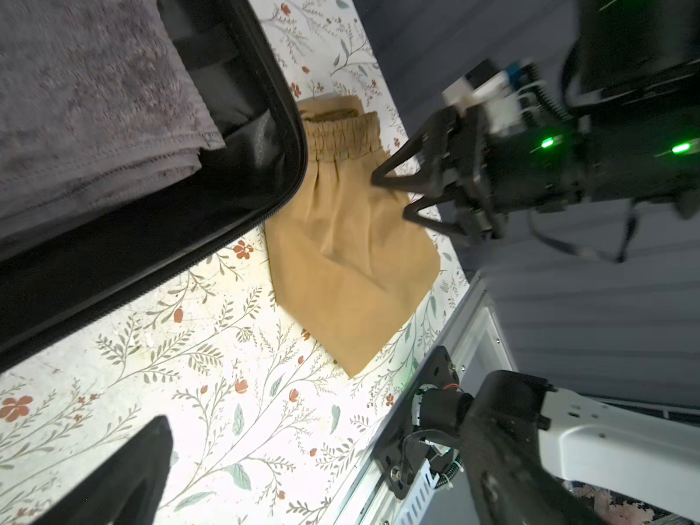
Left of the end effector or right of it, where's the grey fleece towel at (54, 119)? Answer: left
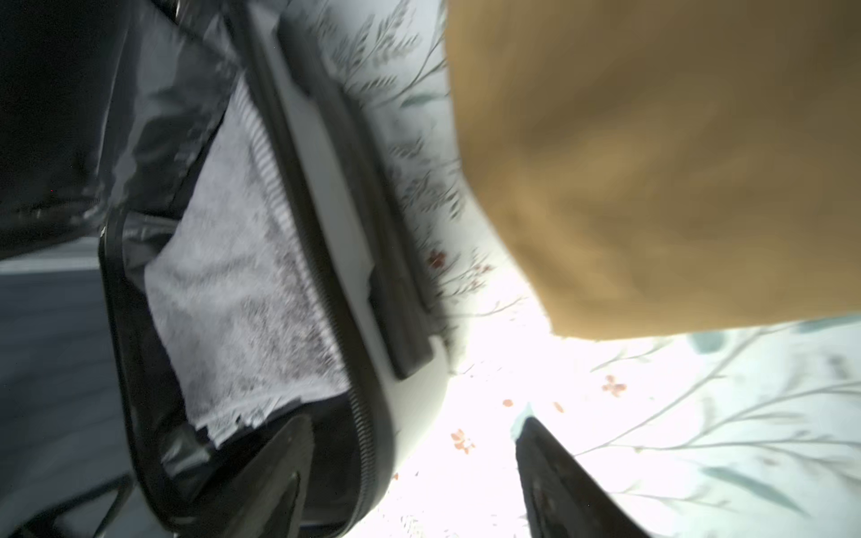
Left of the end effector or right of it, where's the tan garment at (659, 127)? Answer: right
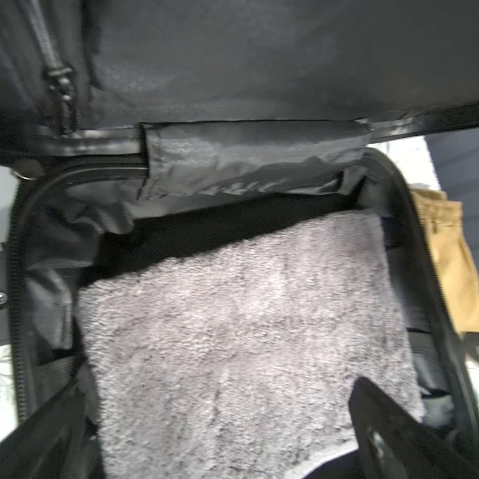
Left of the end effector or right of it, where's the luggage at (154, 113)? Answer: left
